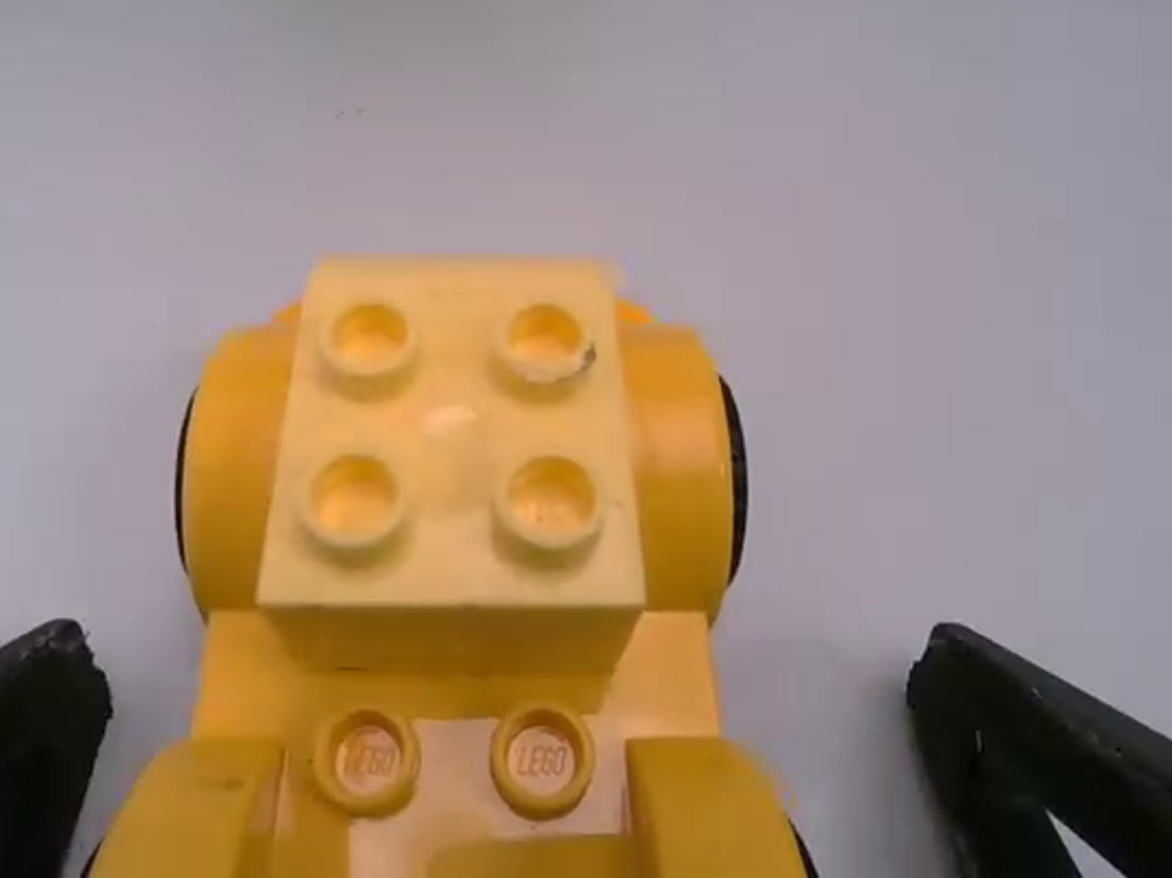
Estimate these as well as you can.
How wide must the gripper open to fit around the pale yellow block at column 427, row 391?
It's about 3.1 cm across.
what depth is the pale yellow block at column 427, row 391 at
It's 7.8 cm away.
